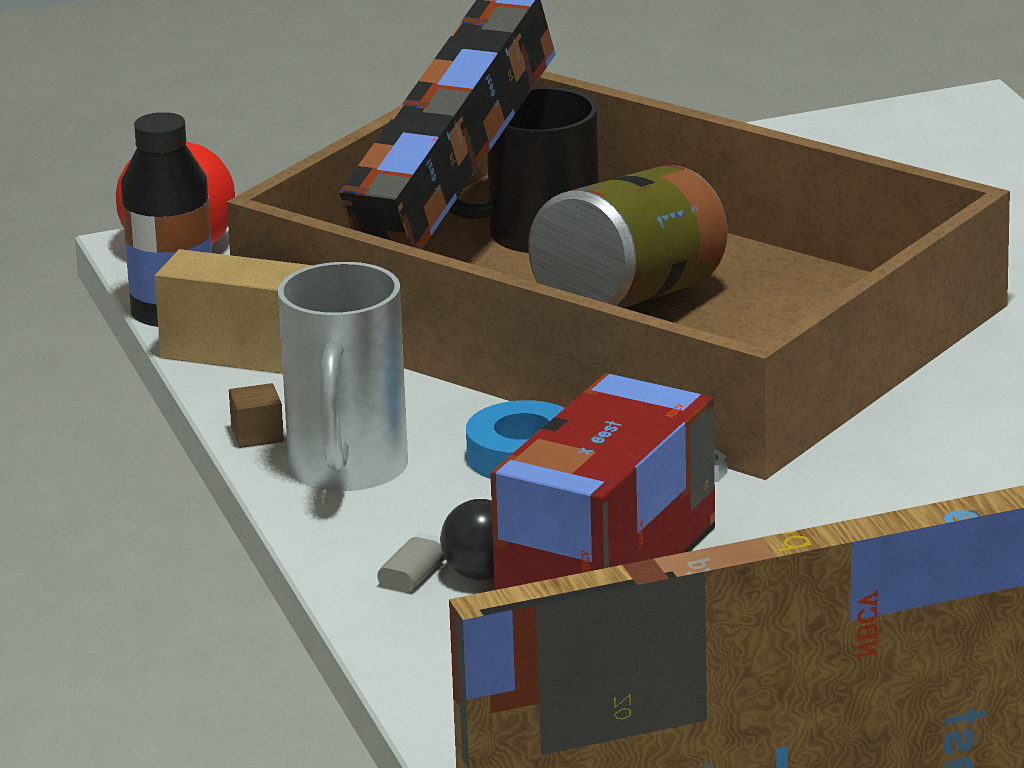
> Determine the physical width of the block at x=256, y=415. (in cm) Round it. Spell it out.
three centimetres
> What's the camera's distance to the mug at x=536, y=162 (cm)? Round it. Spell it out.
two hundred sixty-five centimetres
